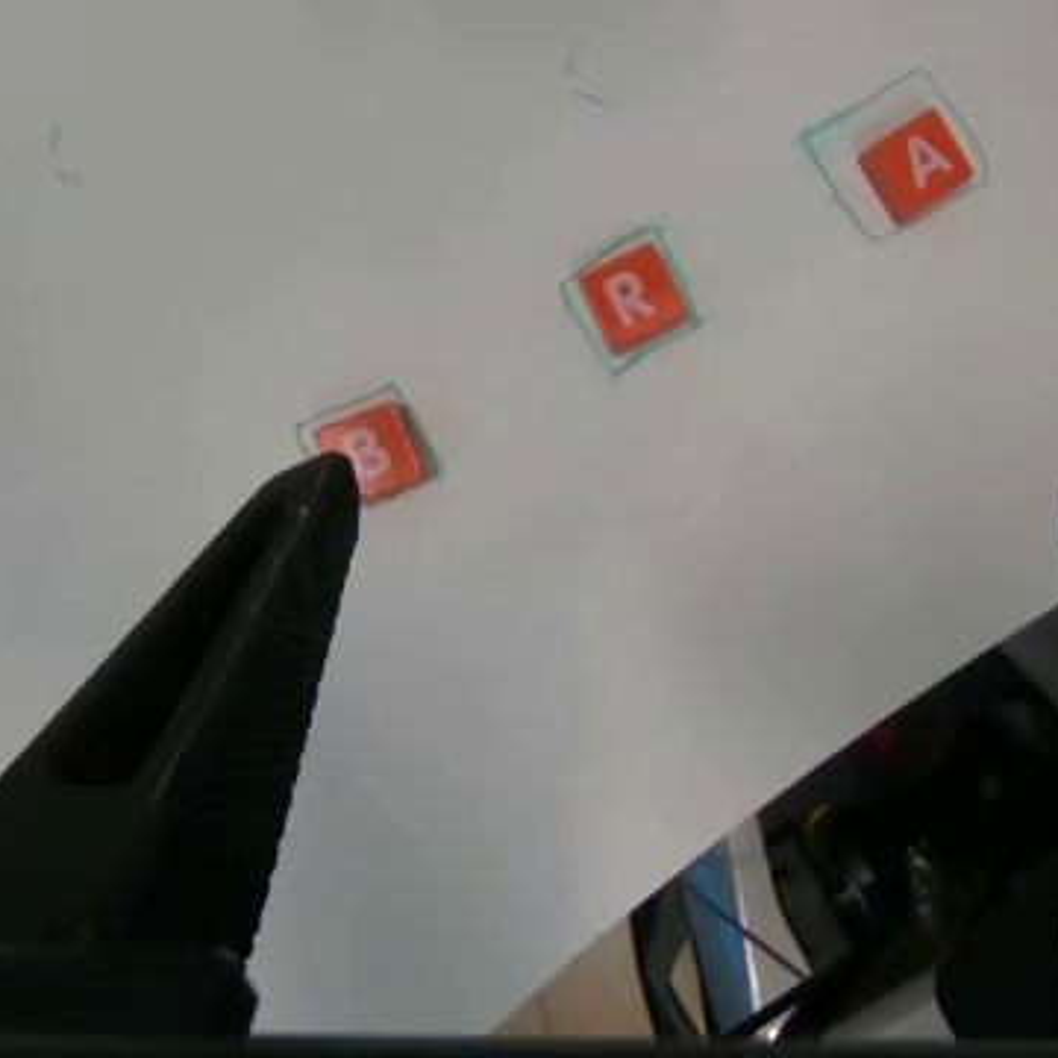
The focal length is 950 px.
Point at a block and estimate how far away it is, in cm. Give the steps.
Location: (915, 163)
Edges: (877, 192), (953, 141)
Size in pixels = √((953 - 877)² + (192 - 141)²) = 92 px
True size ≈ 3.3 cm
Depth = focal length · true size / size in pixels = 950 · 3.3 / 92 = 34.1 cm
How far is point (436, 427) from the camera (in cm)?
34.6
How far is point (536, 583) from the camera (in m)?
0.35
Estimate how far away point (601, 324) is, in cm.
34.3
